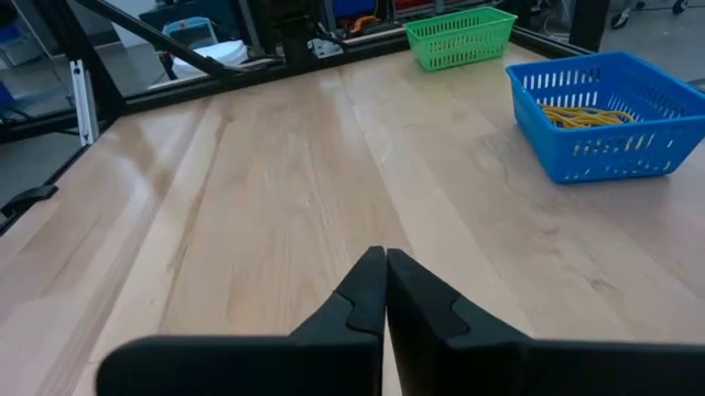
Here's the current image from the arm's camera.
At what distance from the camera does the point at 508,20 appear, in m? Approx. 0.521 metres
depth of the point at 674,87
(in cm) Approx. 28.2 centimetres
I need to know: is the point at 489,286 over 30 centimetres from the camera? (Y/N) N
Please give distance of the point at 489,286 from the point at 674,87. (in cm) Approx. 22.9 centimetres
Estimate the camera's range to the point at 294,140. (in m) Approx. 0.450 metres
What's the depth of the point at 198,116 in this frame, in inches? Approx. 23.3 inches
